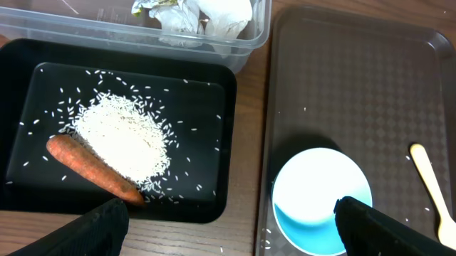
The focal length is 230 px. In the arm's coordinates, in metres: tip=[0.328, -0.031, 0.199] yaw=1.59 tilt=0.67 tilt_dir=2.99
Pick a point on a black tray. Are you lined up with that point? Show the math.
Black tray: pixel (43, 67)
Going straight down, the gripper lands at: (206, 186)
Error right in the image ≈ -0.215 m
Error up in the image ≈ 0.149 m
Image right, in the arm's axes = (cos(yaw), sin(yaw)) = (cos(1.59), sin(1.59)) = (-0.019, 1.000)
Image up, in the arm's axes = (-sin(yaw), cos(yaw)) = (-1.000, -0.019)
Move = error right * image right + error up * image up = -0.215 * (-0.019, 1.000) + 0.149 * (-1.000, -0.019) = (-0.145, -0.218) m
Goal = tip + move = (0.328, -0.031) + (-0.145, -0.218) = (0.183, -0.249) m
Distance to move = sqrt((-0.145)^2 + (-0.218)^2) = 0.262 m
Lined up (within 0.02 m)? 0.262 >= 0.02, so no
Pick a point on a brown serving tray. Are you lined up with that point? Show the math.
Brown serving tray: pixel (361, 99)
Going straight down, the gripper lands at: (206, 186)
Error right in the image ≈ 0.226 m
Error up in the image ≈ 0.129 m
Image right, in the arm's axes = (cos(yaw), sin(yaw)) = (cos(1.59), sin(1.59)) = (-0.019, 1.000)
Image up, in the arm's axes = (-sin(yaw), cos(yaw)) = (-1.000, -0.019)
Move = error right * image right + error up * image up = 0.226 * (-0.019, 1.000) + 0.129 * (-1.000, -0.019) = (-0.133, 0.224) m
Goal = tip + move = (0.328, -0.031) + (-0.133, 0.224) = (0.195, 0.193) m
Distance to move = sqrt((-0.133)^2 + 0.224^2) = 0.261 m
Lined up (within 0.02 m)? 0.261 >= 0.02, so no
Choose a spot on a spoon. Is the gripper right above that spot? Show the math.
Spoon: pixel (417, 146)
Going straight down, the gripper lands at: (206, 186)
Error right in the image ≈ 0.302 m
Error up in the image ≈ 0.058 m
Image right, in the arm's axes = (cos(yaw), sin(yaw)) = (cos(1.59), sin(1.59)) = (-0.019, 1.000)
Image up, in the arm's axes = (-sin(yaw), cos(yaw)) = (-1.000, -0.019)
Move = error right * image right + error up * image up = 0.302 * (-0.019, 1.000) + 0.058 * (-1.000, -0.019) = (-0.064, 0.301) m
Goal = tip + move = (0.328, -0.031) + (-0.064, 0.301) = (0.264, 0.270) m
Distance to move = sqrt((-0.064)^2 + 0.301^2) = 0.308 m
Lined up (within 0.02 m)? 0.308 >= 0.02, so no
